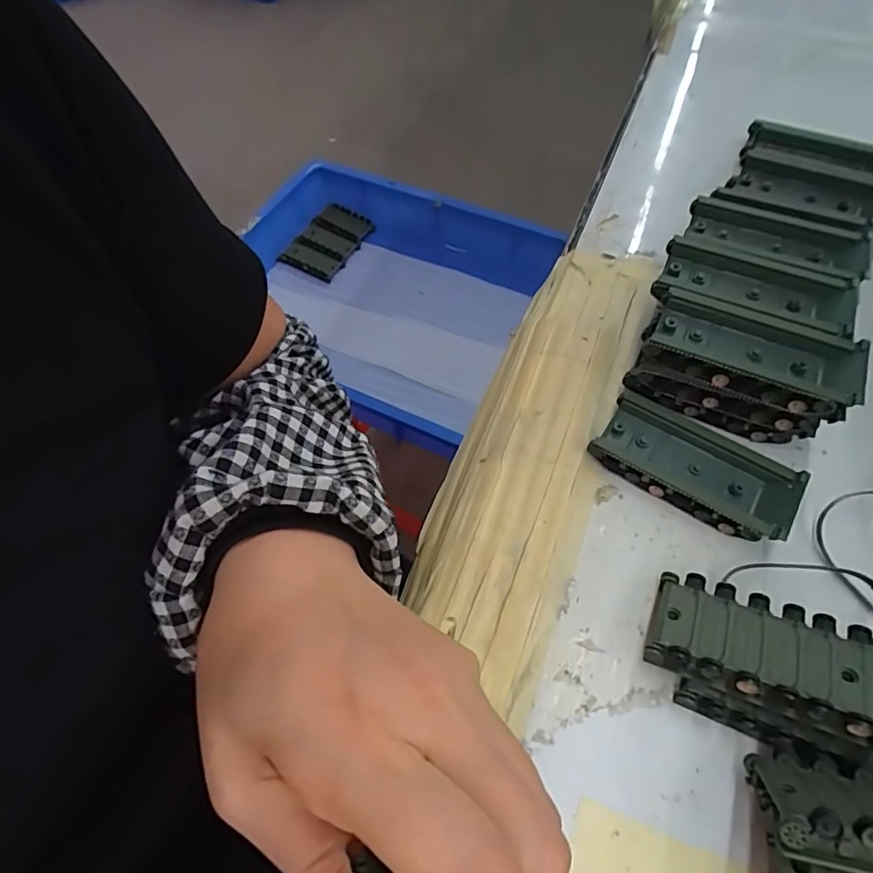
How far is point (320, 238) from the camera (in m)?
0.81
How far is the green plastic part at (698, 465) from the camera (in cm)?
28.2
